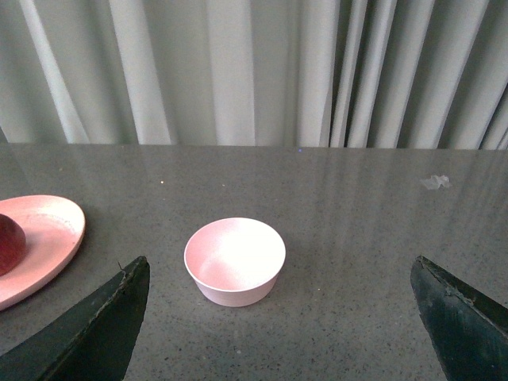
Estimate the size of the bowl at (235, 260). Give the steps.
Physical size ≈ 12.1 cm
Edges: (213, 222), (263, 298)
Apparent size = √((263 - 213)² + (298 - 222)²) = 91 px
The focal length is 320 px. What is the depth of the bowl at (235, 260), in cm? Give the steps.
Depth = focal length · physical size / apparent size = 320 · 12.1 / 91 = 42.5 cm
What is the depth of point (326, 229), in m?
0.485
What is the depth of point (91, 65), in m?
0.663
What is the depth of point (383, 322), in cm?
34.9
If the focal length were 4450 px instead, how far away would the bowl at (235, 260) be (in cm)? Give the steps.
Depth = focal length · physical size / apparent size = 4450 · 12.1 / 91 = 591.7 cm
